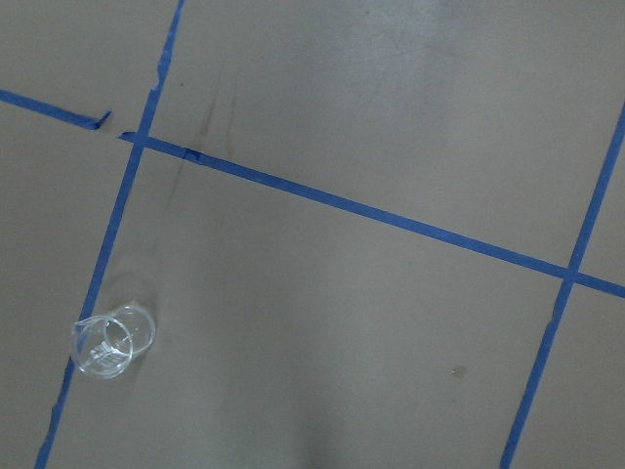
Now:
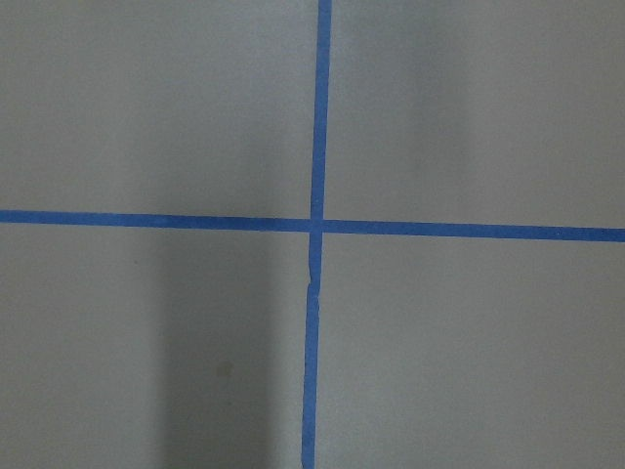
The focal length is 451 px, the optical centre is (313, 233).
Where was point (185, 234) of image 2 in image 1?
[458, 251]
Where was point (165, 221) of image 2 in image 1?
[444, 235]
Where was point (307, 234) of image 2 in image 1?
[560, 279]
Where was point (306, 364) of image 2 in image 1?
[527, 386]
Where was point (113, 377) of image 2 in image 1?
[362, 354]
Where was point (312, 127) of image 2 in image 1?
[592, 192]
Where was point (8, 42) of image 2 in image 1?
[349, 39]
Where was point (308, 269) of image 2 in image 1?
[552, 309]
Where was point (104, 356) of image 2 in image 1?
[359, 334]
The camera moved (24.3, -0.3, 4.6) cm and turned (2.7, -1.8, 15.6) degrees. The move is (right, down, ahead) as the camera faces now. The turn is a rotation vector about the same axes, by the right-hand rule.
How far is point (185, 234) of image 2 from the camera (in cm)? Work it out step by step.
In image 1: (458, 251)
Lens distortion: small
Corrected for the turn = (458, 251) rotated by (-2.7, 1.8, -15.6) degrees = (476, 230)
Shift in x = 476 - 185 = 291 px
Pixels from centre = 476 - 313 = 163 px
Depth = (focal length * move right - pixels from centre * move ahead) / shift = (451 * 24.3 - 163 * 4.6) / 291 = (10959.3 - 749.8) / 291 = 10209.5 / 291 = 35.1 cm
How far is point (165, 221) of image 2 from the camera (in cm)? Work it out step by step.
In image 1: (444, 235)
Lens distortion: small
Corrected for the turn = (444, 235) rotated by (-2.7, 1.8, -15.6) degrees = (458, 219)
Shift in x = 458 - 165 = 293 px
Pixels from centre = 458 - 313 = 145 px
Depth = (focal length * move right - pixels from centre * move ahead) / shift = (451 * 24.3 - 145 * 4.6) / 293 = (10959.3 - 667) / 293 = 10292.3 / 293 = 35.1 cm
